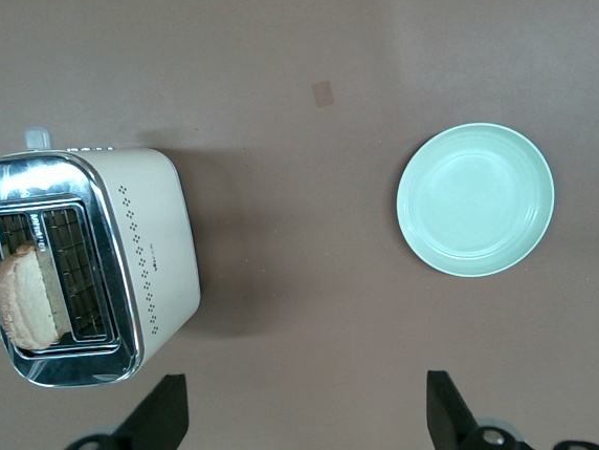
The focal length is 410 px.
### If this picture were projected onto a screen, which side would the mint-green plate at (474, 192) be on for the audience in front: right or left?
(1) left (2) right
2

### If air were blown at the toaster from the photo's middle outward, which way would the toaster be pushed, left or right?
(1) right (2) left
2

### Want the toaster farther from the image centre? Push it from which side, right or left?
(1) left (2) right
2

